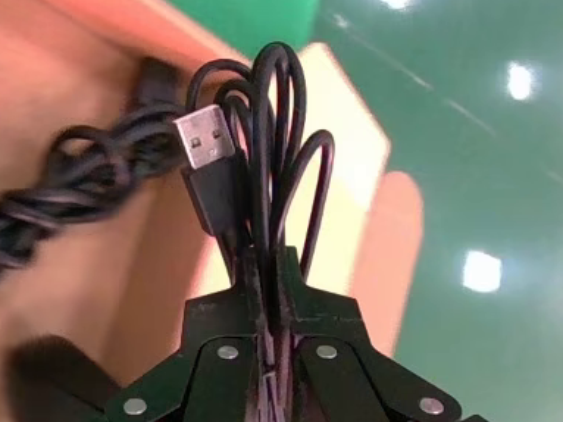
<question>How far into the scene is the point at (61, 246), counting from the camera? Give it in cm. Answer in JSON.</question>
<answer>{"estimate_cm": 31.1}</answer>
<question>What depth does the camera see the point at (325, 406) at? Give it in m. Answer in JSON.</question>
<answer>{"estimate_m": 0.099}</answer>
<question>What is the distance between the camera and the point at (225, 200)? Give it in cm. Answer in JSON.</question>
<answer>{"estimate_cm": 15.5}</answer>
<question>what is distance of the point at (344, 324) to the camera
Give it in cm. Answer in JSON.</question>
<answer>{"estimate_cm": 12.6}</answer>
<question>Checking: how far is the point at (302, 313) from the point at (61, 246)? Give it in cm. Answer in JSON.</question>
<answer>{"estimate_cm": 21.6}</answer>
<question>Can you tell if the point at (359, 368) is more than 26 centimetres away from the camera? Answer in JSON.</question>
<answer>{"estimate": false}</answer>
